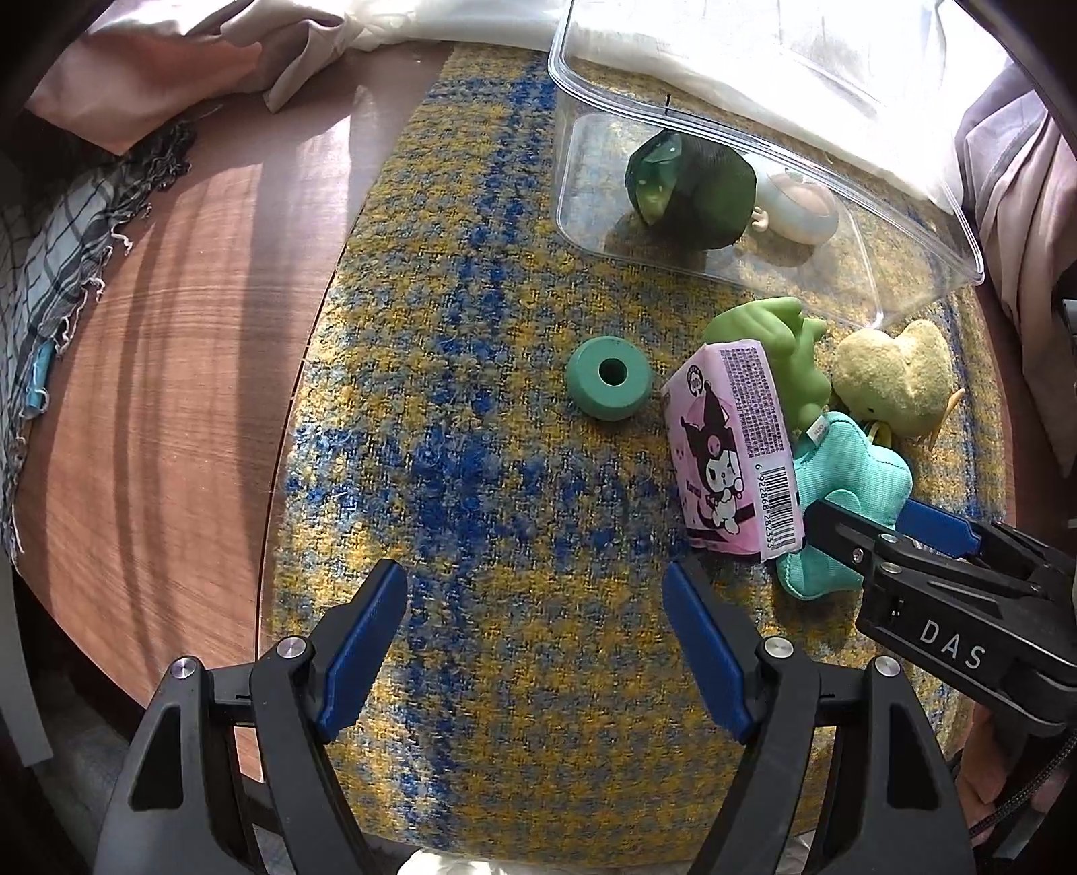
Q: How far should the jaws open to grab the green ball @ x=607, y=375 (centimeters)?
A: 3.4
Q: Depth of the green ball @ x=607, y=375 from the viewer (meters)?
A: 0.167
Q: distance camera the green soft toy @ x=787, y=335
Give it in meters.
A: 0.133
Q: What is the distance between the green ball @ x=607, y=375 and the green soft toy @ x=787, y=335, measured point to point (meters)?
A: 0.076
